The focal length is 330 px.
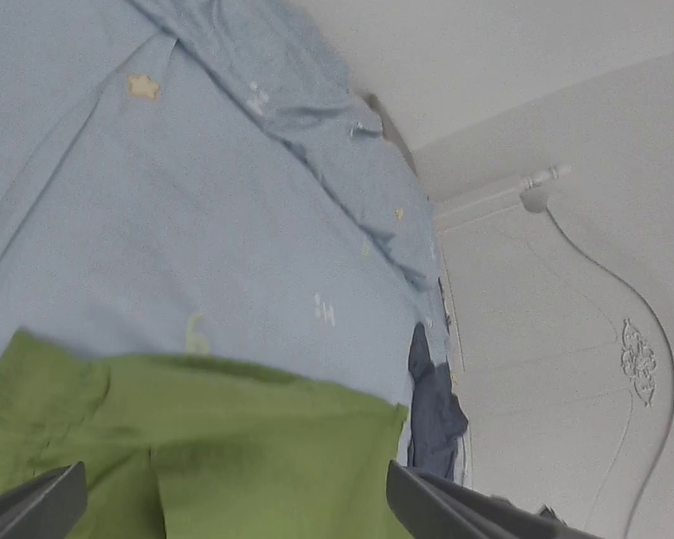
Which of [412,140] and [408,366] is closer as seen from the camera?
[408,366]

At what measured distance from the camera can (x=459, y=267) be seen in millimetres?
1196

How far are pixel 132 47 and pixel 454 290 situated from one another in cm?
113.0

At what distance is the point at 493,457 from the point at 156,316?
97.9 centimetres

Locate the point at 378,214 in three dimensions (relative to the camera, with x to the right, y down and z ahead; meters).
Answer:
(0.077, -0.101, 0.624)

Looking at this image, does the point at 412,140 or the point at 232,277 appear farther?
the point at 412,140

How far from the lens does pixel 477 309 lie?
1.08m

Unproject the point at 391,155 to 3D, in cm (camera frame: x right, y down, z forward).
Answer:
(13.0, -25.7, 75.4)

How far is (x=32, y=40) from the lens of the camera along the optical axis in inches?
5.94

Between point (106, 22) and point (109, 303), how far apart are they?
0.921 ft

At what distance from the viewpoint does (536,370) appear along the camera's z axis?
0.89 m

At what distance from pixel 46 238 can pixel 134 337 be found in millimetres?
81

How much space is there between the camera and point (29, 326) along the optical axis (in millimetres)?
114

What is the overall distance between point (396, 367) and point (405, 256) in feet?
0.84

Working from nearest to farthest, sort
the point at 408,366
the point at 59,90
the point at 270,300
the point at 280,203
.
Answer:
the point at 59,90, the point at 270,300, the point at 280,203, the point at 408,366

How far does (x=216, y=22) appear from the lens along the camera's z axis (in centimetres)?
33.8

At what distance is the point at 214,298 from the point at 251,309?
0.04m

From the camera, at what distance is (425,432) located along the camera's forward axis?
0.60 meters

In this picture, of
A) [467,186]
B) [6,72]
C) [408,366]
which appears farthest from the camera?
[467,186]

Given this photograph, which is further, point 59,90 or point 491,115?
point 491,115

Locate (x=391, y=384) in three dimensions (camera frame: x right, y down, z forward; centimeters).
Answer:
(9.4, 18.3, 52.7)

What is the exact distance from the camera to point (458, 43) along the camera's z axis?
50.10 inches

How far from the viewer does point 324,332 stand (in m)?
0.38
